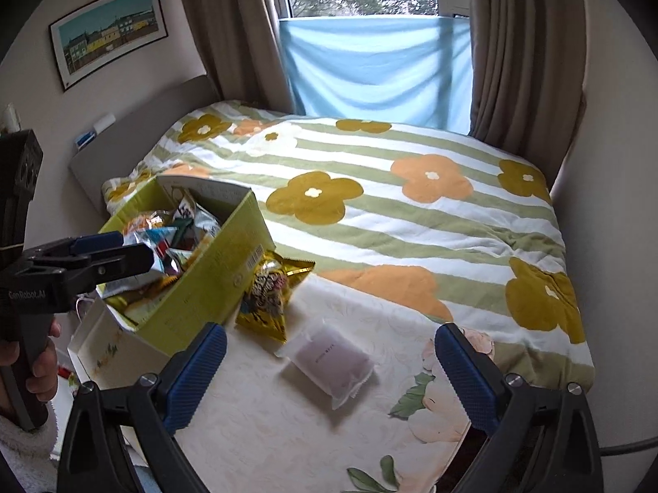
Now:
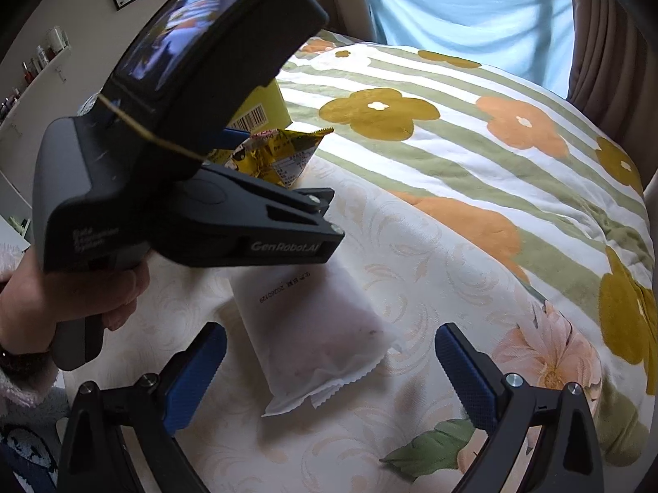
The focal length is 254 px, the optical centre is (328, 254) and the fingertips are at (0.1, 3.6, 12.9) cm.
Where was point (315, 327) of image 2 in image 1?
[343, 364]
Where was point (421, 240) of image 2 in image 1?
[374, 312]
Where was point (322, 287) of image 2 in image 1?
[340, 348]
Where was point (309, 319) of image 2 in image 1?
[340, 362]
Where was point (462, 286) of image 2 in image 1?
[399, 329]
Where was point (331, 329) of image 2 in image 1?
[350, 362]
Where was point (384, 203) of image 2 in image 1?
[350, 297]
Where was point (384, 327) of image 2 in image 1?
[369, 357]
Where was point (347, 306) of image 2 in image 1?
[352, 352]
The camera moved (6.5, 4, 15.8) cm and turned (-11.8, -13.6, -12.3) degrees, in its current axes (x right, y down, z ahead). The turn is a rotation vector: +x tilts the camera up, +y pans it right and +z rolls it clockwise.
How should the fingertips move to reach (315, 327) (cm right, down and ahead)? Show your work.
In image 1: (343, 364)
Lens distortion: small
With the camera's turn undone = (343, 364) rotated by (11.8, 13.6, 12.3) degrees = (384, 316)
Parallax in x = 384 - 315 = 69 px
Pixels from centre = 384 - 328 = 56 px
Depth = (focal length × move right - pixels from centre × move ahead) / parallax = (254 × 6.5 - 56 × 15.8) / 69 = (1651 - 884.8) / 69 = 766.2 / 69 = 11.1 cm
Right of the camera = (x - centre x) × depth / focal length = (315 - 328) × 11.1 / 254 = -0.6 cm
Down from the camera = (y - centre y) × depth / focal length = (327 - 254) × 11.1 / 254 = 3.2 cm
Offset = (right, down, depth) - fingertips = (-0.6, 3.2, 11.1) - (0.1, 3.6, 12.9) = (-0.7, -0.4, -1.8) cm
Would closing now pinch that exact spot? yes
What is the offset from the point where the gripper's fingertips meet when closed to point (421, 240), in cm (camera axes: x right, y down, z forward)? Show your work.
In image 1: (374, 312)
Lens distortion: too large to triangulate
Depth ≈ 15.9 cm
Right of the camera ≈ 6.1 cm
Down from the camera ≈ -0.9 cm
Offset = (right, down, depth) - fingertips = (6.1, -0.9, 15.9) - (0.1, 3.6, 12.9) = (6.0, -4.5, 3.0) cm
Would closing now pinch that exact spot? no
